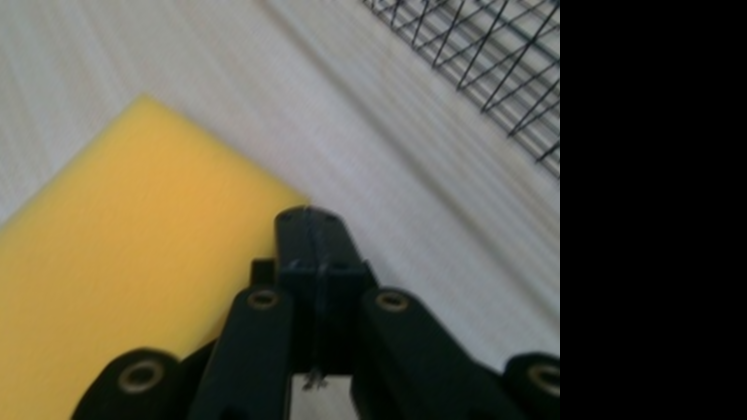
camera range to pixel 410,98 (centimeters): 15
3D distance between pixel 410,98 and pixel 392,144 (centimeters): 2
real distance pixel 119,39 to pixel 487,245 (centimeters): 18
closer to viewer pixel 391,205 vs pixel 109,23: pixel 391,205
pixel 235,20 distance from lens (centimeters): 17
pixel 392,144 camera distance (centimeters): 15
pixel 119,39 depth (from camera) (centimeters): 17
